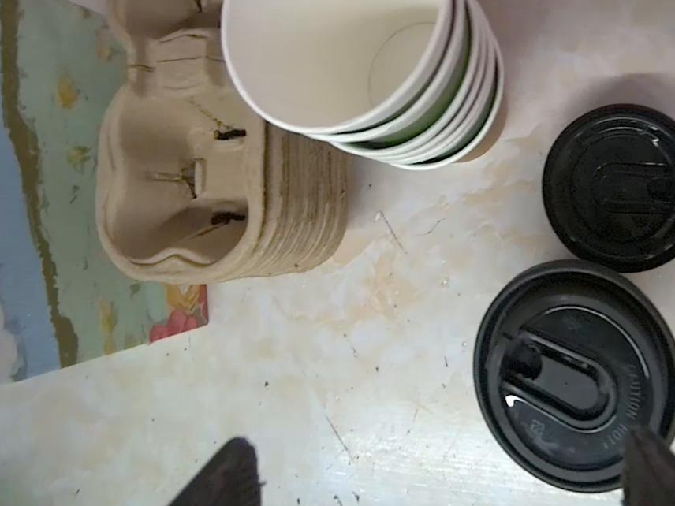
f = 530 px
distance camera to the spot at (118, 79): 0.39 m
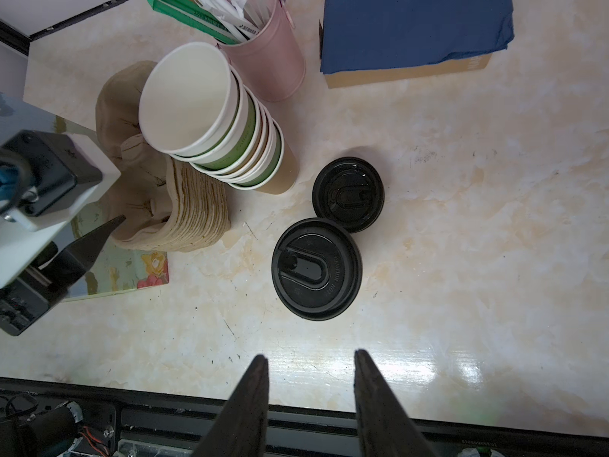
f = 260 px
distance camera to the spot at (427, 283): 0.31 m
